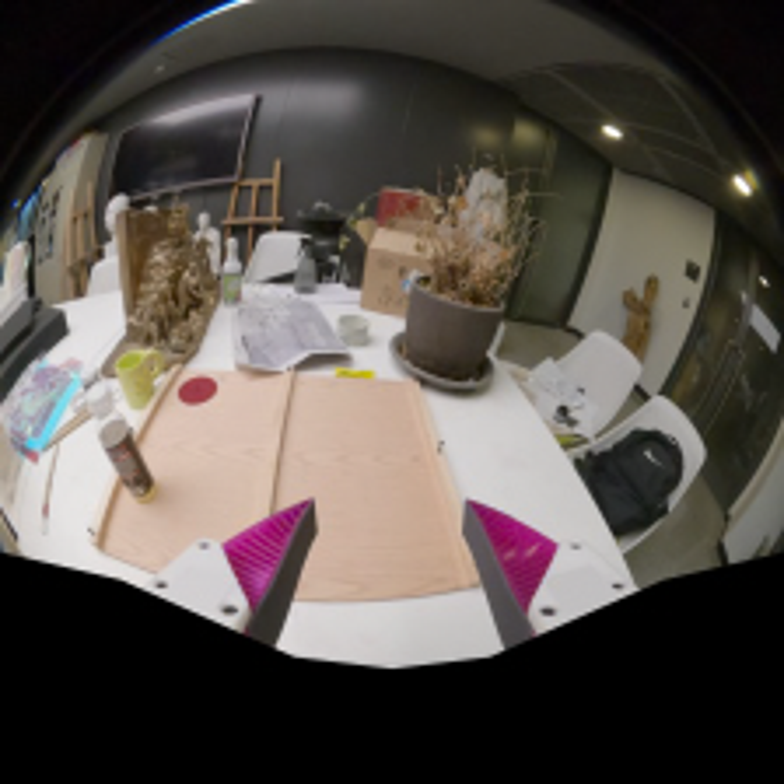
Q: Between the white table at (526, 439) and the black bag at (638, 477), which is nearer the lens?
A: The white table is in front.
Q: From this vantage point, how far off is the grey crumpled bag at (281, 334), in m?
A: The camera is 0.754 m from the grey crumpled bag at (281, 334).
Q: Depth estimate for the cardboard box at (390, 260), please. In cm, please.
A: The camera is 89.1 cm from the cardboard box at (390, 260).
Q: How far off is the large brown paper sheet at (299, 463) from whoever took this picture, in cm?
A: It's 45.5 cm away.
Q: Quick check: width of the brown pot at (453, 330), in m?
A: My estimate is 0.190 m.
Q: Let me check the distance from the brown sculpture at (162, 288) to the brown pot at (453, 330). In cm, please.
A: About 66.9 cm, straight-line.
